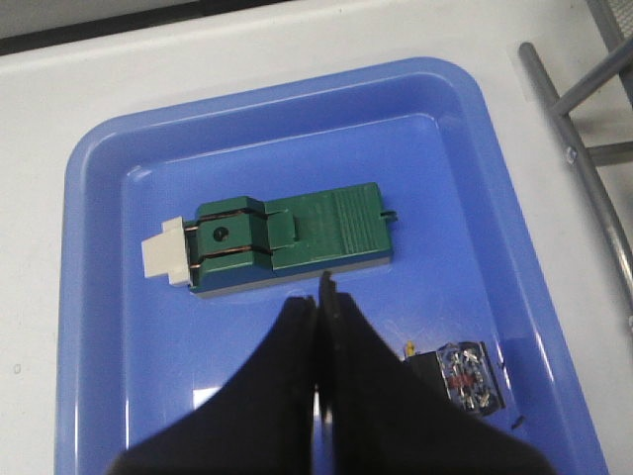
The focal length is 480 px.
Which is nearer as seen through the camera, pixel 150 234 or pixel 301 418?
pixel 301 418

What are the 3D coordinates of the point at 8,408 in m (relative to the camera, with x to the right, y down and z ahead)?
(-0.185, 0.116, 0.293)

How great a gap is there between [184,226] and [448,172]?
0.16 m

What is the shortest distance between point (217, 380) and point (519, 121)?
247mm

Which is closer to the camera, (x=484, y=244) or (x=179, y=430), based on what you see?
(x=179, y=430)

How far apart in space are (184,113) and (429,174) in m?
0.16

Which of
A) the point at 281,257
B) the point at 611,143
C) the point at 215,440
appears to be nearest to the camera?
the point at 215,440

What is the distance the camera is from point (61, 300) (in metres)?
0.28

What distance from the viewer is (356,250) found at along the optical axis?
0.27m

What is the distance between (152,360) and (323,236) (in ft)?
0.41

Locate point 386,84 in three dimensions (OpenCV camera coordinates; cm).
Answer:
(4.3, -8.2, 30.4)

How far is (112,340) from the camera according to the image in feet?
0.94

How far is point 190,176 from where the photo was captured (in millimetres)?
325

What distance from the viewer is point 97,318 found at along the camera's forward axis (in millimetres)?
284

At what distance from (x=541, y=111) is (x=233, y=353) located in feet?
0.81

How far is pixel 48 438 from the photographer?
0.931ft

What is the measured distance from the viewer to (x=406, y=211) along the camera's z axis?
0.988ft

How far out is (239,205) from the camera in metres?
0.27

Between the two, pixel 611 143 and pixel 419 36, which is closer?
pixel 611 143

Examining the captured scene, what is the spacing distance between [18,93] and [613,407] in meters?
0.45

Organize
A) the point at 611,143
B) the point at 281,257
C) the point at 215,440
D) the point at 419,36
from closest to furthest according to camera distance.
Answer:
the point at 215,440
the point at 281,257
the point at 611,143
the point at 419,36

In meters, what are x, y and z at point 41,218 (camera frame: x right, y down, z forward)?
(-0.189, 0.002, 0.334)

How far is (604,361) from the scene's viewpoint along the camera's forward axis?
26.3 cm
